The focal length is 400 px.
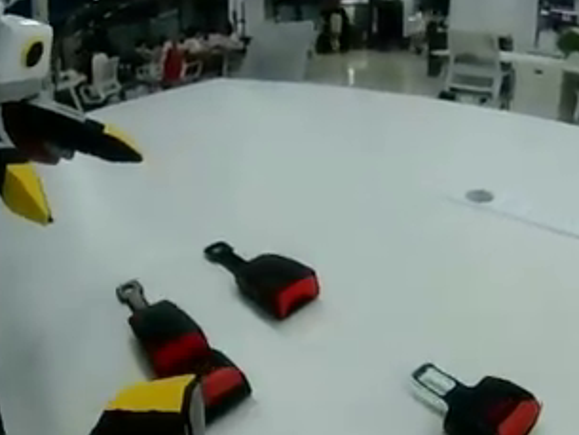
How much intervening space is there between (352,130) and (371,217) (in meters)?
0.441

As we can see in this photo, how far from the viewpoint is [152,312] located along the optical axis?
1.089 ft

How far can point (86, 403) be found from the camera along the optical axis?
0.278 metres

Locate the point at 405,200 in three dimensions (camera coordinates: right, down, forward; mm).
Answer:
(167, -25, 562)

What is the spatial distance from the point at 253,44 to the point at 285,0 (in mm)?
5135

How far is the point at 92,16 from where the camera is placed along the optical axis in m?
5.486

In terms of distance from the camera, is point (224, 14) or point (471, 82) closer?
point (471, 82)

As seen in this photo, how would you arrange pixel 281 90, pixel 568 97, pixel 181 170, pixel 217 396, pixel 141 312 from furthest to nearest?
pixel 568 97, pixel 281 90, pixel 181 170, pixel 141 312, pixel 217 396

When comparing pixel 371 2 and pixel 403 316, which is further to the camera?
pixel 371 2

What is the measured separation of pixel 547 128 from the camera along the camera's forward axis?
2.946ft

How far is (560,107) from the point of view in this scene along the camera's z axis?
2.416 m

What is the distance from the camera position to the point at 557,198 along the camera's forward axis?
1.716ft

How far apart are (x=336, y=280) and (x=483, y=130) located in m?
0.695

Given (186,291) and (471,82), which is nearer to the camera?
(186,291)

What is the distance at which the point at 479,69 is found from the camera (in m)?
2.697

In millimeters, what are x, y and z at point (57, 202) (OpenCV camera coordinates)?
(-456, -26, 684)

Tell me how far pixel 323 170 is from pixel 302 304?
36.4cm

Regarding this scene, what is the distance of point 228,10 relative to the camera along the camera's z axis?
19.988ft

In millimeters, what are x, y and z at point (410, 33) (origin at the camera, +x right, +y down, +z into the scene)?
(1741, -2866, 5528)

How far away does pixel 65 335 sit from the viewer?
35.7 cm

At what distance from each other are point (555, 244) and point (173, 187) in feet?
1.953

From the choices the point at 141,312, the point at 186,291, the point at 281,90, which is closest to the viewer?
the point at 141,312

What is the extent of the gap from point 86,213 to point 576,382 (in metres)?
0.699
